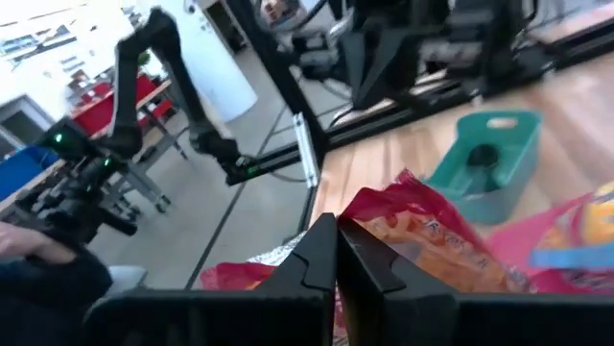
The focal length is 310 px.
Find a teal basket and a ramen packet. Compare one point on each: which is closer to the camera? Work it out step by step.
Teal basket: pixel (481, 206), depth ≈ 33.9 cm
Ramen packet: pixel (406, 214), depth ≈ 11.9 cm
Compare the depths: 11.9 < 33.9
Closer to the camera: ramen packet
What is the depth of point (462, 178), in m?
0.43
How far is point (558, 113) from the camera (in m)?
0.44
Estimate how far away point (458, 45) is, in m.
0.27
